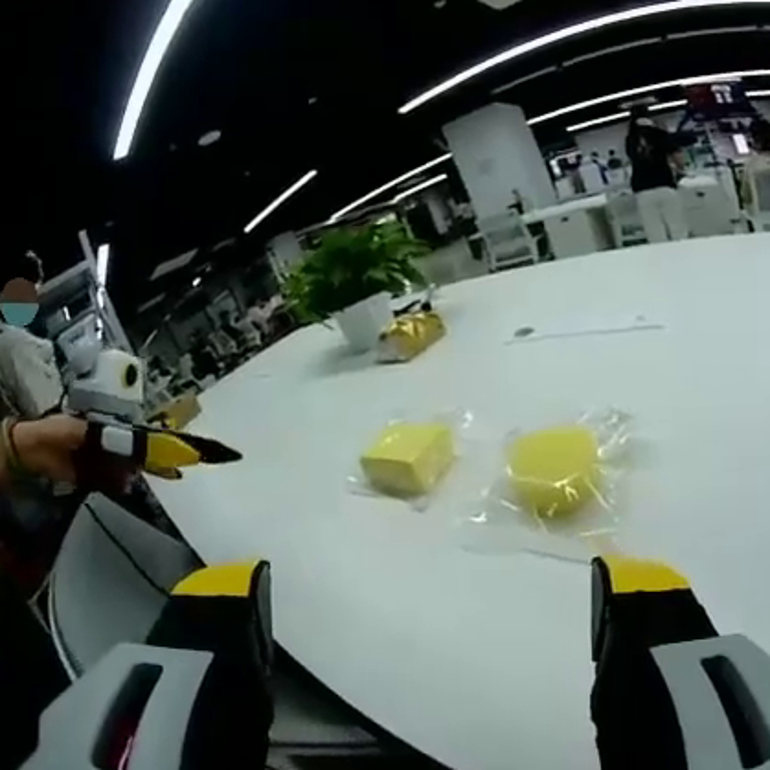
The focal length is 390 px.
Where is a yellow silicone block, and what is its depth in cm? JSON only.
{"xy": [408, 460], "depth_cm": 38.2}
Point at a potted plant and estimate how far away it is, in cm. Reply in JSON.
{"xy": [346, 282], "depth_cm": 89.3}
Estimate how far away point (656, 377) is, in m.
0.397
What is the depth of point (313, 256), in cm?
89.3
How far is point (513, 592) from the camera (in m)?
0.246
